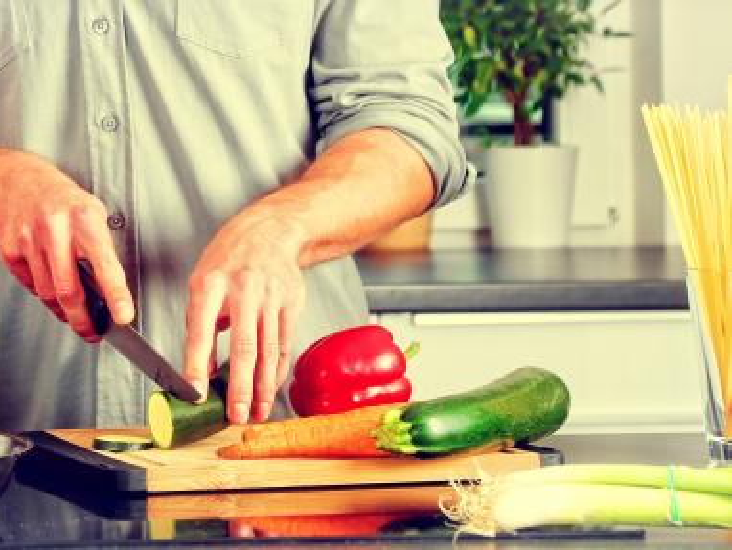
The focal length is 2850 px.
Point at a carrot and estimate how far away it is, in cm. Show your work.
Location: (313, 435)
Edges: (217, 451), (399, 405)
Size in the image = sqrt((399 - 217)^2 + (451 - 405)^2) = 188 px
Physical size: about 15.8 cm
Depth = focal length * physical size / size in the image = 2850 * 15.8 / 188 = 239.5 cm
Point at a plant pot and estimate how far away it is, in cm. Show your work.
Location: (529, 196)
Edges: (526, 248), (533, 146)
Size in the image = sqrt((533 - 526)^2 + (248 - 146)^2) = 102 px
Physical size: about 15.6 cm
Depth = focal length * physical size / size in the image = 2850 * 15.6 / 102 = 435.9 cm
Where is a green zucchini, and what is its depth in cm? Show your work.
Location: (480, 416)
Edges: (376, 439), (570, 397)
Size in the image = sqrt((570 - 376)^2 + (439 - 397)^2) = 198 px
Physical size: about 16.7 cm
Depth = focal length * physical size / size in the image = 2850 * 16.7 / 198 = 240.4 cm
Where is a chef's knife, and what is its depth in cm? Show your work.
Location: (131, 342)
Edges: (77, 263), (190, 401)
Size in the image = sqrt((190 - 77)^2 + (401 - 263)^2) = 178 px
Physical size: about 15.3 cm
Depth = focal length * physical size / size in the image = 2850 * 15.3 / 178 = 245.0 cm
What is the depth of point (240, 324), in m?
2.421
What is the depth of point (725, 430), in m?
2.448
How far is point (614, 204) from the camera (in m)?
4.508
